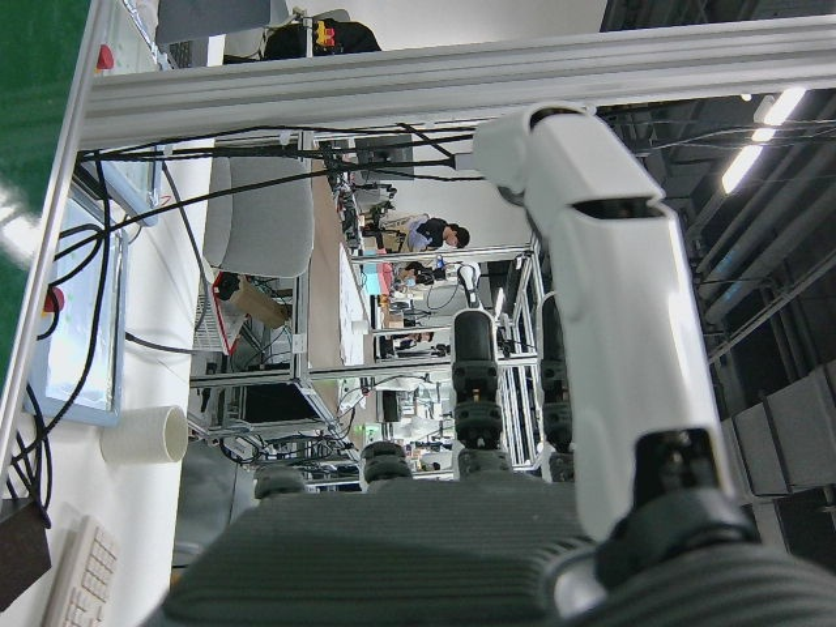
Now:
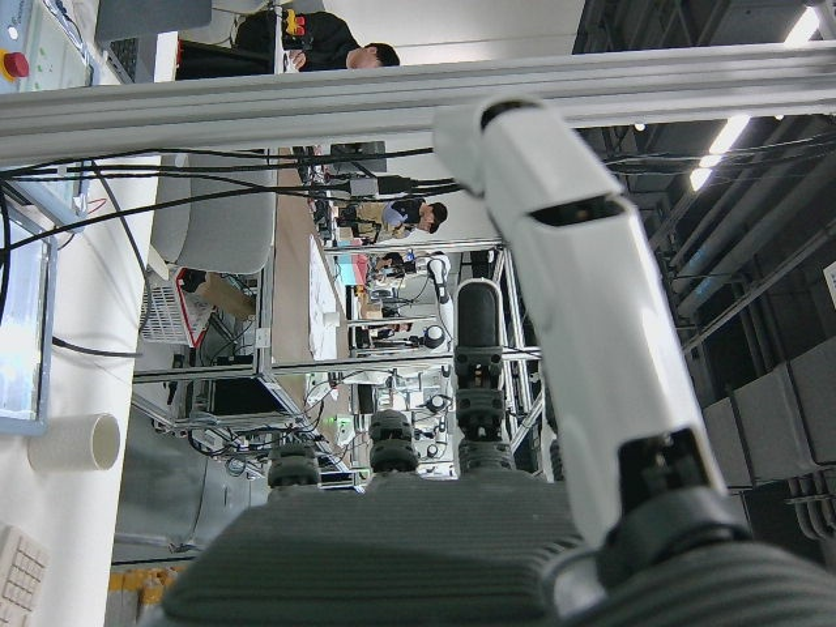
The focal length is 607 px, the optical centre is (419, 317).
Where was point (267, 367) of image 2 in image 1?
[303, 372]
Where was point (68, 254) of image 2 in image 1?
[135, 250]
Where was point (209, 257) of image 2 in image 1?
[252, 261]
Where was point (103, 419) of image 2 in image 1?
[174, 411]
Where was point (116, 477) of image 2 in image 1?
[178, 472]
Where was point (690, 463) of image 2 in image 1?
on the gripper
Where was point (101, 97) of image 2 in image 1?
[208, 76]
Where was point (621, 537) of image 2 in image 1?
on the gripper
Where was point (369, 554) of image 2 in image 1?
on the gripper
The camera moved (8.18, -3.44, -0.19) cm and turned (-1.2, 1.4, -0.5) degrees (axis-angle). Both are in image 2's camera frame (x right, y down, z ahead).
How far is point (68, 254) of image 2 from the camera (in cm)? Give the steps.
In image 1: (135, 250)
Lens distortion: small
Corrected for the turn = (135, 250) rotated by (1.2, -1.4, 0.5) degrees = (117, 234)
Disparity in x = 117 - 68 = 49 px
Pixels from centre = 117 - 419 = -302 px
Depth = (focal length * move right - pixels from centre * move ahead) / disparity = (607 * 8.18 - (-302) * (-0.19)) / 49 = (4965.26 - 57.38) / 49 = 4907.88 / 49 = 100.2 cm
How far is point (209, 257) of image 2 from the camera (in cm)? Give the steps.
In image 1: (252, 261)
Lens distortion: small
Corrected for the turn = (252, 261) rotated by (1.2, -1.4, 0.5) degrees = (236, 246)
Disparity in x = 236 - 209 = 27 px
Pixels from centre = 236 - 419 = -183 px
Depth = (focal length * move right - pixels from centre * move ahead) / disparity = (607 * 8.18 - (-183) * (-0.19)) / 27 = (4965.26 - 34.77) / 27 = 4930.49 / 27 = 182.6 cm
